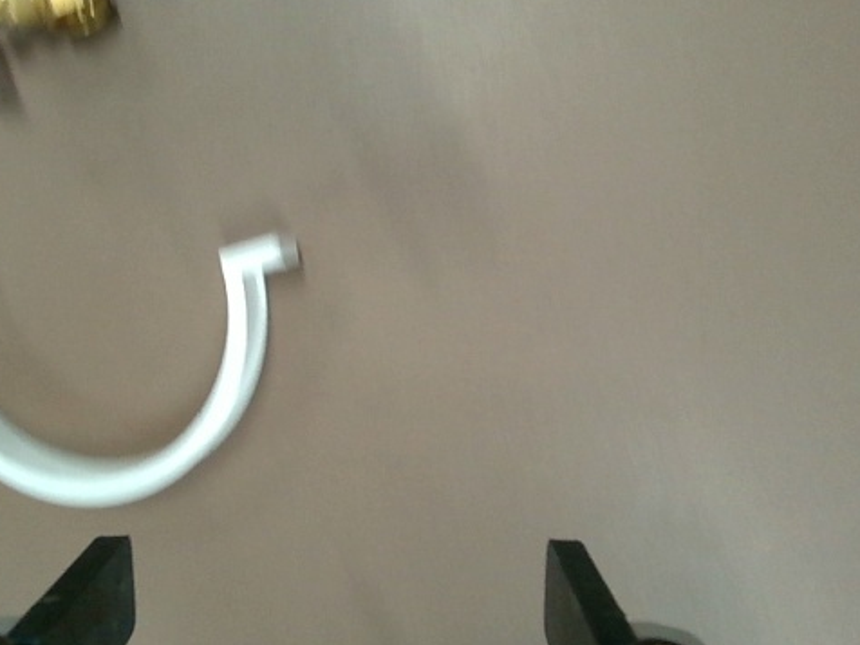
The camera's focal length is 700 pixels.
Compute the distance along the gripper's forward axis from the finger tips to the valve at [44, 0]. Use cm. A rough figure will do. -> About 14 cm along the axis.
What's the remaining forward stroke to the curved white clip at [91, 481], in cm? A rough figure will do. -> Something like 14 cm.
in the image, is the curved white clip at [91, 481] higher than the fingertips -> Yes.
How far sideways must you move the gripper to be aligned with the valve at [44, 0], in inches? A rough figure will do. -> Looks like 5 in left.
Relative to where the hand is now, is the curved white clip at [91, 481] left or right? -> Going by the photo, left.
